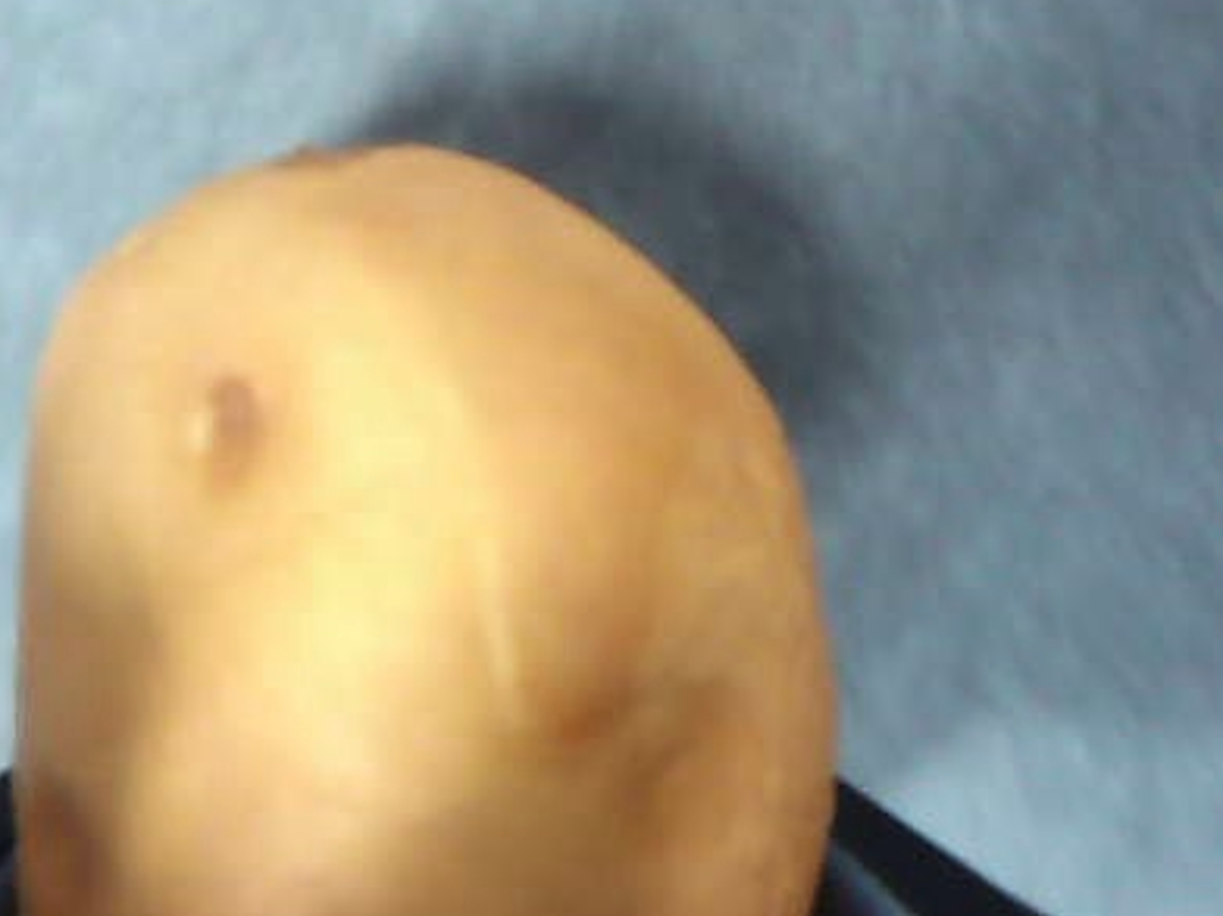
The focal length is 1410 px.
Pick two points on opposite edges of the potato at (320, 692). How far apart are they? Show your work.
True span ≈ 5.4 cm
Endpoints: (20, 692), (833, 692)
Apparent span = 833 − 20 = 813 px
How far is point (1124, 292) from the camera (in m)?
0.131
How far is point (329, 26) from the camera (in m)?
0.131
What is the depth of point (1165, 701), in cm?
14.3
